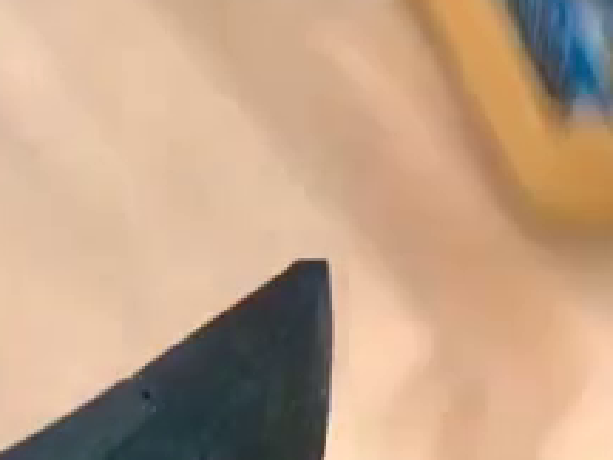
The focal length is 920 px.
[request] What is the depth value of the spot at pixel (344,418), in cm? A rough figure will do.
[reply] ~31 centimeters
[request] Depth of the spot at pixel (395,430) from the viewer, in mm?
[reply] ~312 millimeters
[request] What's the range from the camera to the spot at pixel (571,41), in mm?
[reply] ~336 millimeters
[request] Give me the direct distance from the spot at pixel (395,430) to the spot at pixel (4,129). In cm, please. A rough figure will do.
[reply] ~17 centimeters
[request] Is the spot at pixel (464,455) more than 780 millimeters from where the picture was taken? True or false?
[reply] false
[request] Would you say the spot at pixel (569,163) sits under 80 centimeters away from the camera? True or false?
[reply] true
